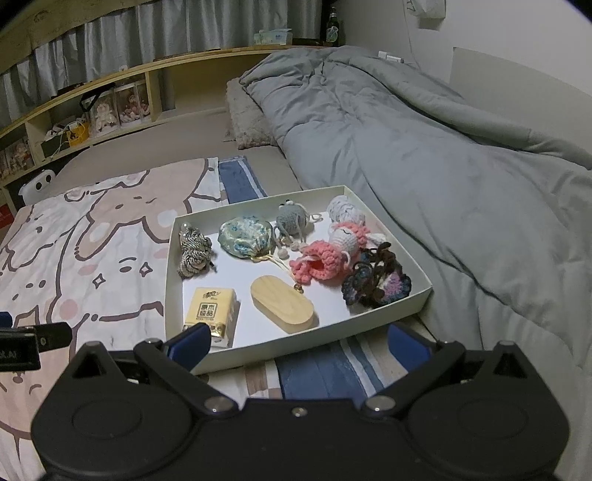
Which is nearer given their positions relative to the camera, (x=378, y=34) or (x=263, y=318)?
(x=263, y=318)

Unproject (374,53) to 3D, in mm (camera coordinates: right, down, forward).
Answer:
(265, -749, 789)

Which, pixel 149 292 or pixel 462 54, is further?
pixel 462 54

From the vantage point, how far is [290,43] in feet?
3.434

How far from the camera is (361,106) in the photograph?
0.632 meters

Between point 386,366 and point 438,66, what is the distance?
3.367 feet

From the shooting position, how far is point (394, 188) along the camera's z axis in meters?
0.414

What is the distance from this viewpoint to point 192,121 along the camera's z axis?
101.9 cm

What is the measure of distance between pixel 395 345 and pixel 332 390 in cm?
19.1

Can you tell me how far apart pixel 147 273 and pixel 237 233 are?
0.167 metres

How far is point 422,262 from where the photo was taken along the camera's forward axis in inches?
13.56

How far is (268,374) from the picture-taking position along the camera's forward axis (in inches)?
11.17

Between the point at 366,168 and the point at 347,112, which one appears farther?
the point at 347,112

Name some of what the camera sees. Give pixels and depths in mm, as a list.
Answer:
- grey duvet (426, 148): 429 mm
- white shallow tray (174, 285): 351 mm
- wooden oval box (283, 305): 329 mm
- blue striped cloth (326, 374): 288 mm
- dark crochet flower (376, 283): 328 mm
- wooden shelf headboard (93, 107): 881 mm

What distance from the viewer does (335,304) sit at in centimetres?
35.7

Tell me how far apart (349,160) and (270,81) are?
0.489m

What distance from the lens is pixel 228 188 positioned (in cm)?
58.3

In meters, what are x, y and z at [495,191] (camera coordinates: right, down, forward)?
(0.291, -0.098, 0.333)
